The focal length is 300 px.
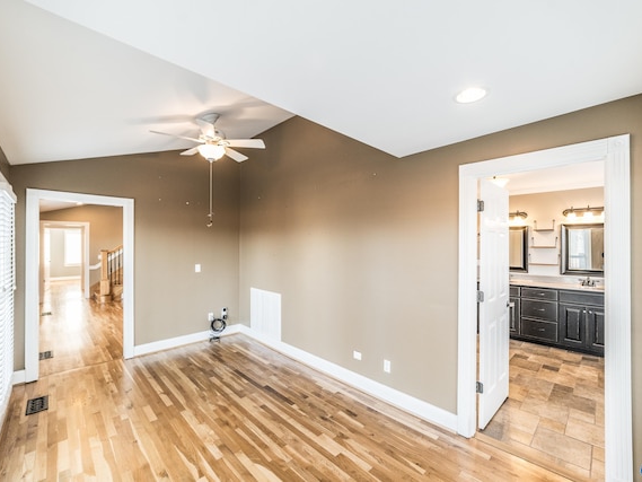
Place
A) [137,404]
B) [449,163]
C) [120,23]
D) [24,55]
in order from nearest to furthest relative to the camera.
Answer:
1. [120,23]
2. [24,55]
3. [449,163]
4. [137,404]

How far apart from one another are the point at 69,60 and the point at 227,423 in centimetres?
288

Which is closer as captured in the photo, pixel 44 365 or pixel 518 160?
pixel 518 160

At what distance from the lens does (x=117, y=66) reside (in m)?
1.94

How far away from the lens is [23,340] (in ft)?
11.4

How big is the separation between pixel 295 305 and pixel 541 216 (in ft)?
14.6

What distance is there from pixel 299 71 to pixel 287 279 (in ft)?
10.6

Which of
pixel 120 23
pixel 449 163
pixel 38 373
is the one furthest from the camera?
pixel 38 373

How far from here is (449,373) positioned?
2.49 meters

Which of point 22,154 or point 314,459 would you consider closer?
point 314,459

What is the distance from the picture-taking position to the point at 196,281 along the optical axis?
485cm

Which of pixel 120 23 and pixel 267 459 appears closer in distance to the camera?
pixel 120 23

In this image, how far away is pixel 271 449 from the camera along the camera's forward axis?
2300mm

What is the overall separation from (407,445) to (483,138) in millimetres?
2494

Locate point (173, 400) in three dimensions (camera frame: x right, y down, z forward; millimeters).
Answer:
(-1491, 1611, 3044)

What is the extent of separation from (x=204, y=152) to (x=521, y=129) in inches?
112

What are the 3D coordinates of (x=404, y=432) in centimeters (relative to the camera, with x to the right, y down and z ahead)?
(71, 161, 246)

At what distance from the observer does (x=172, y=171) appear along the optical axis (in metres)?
4.59

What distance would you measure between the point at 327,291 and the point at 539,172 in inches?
134

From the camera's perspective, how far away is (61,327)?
18.3 ft

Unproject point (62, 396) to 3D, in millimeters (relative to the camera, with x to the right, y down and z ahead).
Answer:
(-2661, 1608, 3143)

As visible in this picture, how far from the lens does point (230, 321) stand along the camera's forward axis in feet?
17.1

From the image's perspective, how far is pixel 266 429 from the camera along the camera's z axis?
2.55m
